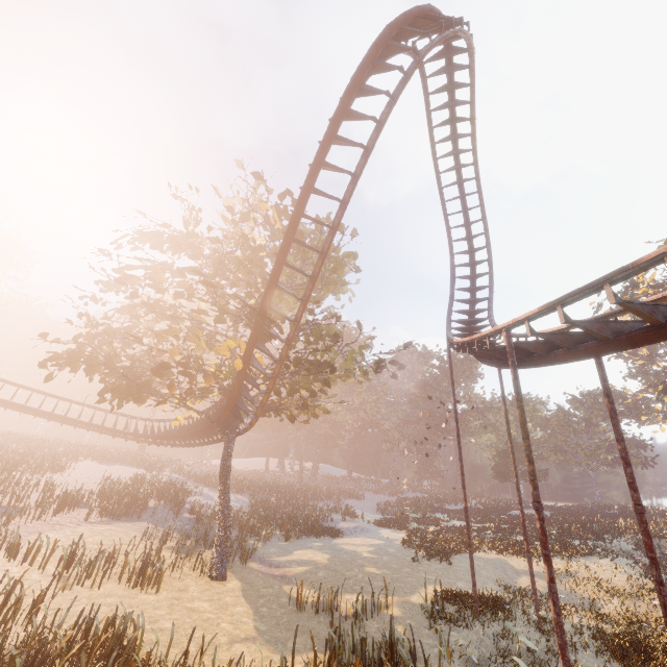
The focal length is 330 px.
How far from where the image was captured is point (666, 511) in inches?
1538

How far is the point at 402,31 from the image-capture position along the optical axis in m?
11.2

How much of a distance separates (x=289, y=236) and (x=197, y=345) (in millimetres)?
5649

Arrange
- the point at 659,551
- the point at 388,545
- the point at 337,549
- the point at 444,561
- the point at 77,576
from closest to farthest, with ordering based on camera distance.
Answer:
the point at 77,576, the point at 444,561, the point at 337,549, the point at 388,545, the point at 659,551

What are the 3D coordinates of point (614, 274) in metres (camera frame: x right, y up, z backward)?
(4.77, 1.00, -5.67)

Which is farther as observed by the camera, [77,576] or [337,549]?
[337,549]

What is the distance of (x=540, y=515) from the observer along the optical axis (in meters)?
6.88

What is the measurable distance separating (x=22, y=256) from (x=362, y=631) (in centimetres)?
9897

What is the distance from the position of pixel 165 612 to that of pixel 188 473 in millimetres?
34047

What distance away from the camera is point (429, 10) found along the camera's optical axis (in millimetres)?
12094

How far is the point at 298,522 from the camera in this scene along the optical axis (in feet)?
95.6

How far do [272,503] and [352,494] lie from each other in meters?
20.2

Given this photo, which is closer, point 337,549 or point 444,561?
point 444,561

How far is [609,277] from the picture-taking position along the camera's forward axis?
5746 mm

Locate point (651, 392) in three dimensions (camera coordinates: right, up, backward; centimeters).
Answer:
(4762, -881, -4988)

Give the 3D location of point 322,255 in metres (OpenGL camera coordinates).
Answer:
(-0.39, 2.74, -11.75)

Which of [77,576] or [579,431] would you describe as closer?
[77,576]

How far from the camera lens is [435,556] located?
20109mm

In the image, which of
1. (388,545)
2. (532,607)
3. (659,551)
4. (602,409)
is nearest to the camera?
(532,607)

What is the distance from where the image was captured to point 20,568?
12031 mm

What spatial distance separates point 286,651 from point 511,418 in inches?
2750

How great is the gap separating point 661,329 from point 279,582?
17743 mm

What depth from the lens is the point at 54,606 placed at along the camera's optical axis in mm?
10398
